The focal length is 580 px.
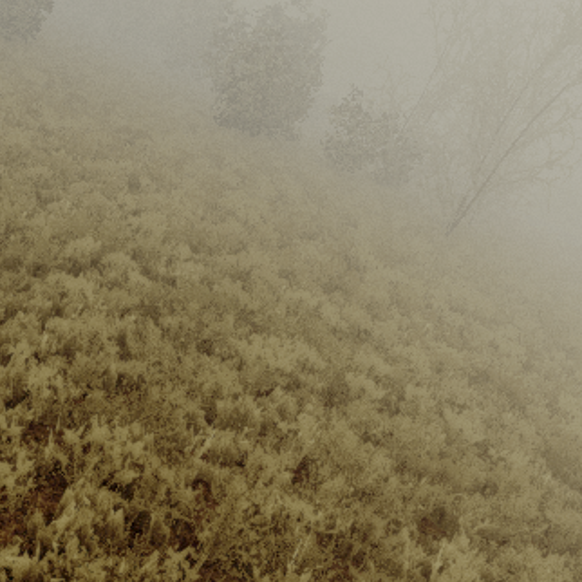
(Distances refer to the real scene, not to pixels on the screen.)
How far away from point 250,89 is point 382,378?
18.9 metres

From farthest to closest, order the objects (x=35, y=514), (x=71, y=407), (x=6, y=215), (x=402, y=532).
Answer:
1. (x=6, y=215)
2. (x=402, y=532)
3. (x=71, y=407)
4. (x=35, y=514)

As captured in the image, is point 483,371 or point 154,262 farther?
point 483,371

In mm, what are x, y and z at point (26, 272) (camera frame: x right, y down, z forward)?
(-3530, -274, 7496)

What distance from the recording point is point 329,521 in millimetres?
5466

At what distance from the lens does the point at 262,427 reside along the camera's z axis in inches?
261

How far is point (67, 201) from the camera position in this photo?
9325mm

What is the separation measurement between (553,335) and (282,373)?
9.77 metres

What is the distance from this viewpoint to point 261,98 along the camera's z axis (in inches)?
928

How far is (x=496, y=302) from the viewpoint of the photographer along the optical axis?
14.6 meters

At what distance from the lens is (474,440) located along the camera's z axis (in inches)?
308

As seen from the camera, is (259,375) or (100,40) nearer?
(259,375)

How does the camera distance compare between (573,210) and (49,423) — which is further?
(573,210)

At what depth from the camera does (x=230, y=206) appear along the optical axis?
43.5ft

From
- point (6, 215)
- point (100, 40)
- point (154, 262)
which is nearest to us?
point (6, 215)

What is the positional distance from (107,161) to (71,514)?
371 inches

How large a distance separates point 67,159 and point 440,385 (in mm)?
8255

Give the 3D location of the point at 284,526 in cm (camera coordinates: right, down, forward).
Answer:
(-7, 200, 530)

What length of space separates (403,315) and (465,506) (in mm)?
5755

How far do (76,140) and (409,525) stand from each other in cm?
1097

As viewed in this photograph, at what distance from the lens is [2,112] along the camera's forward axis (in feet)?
42.5

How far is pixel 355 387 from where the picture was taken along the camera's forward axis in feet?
25.4

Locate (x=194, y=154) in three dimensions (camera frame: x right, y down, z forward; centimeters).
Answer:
(-309, -438, 1780)
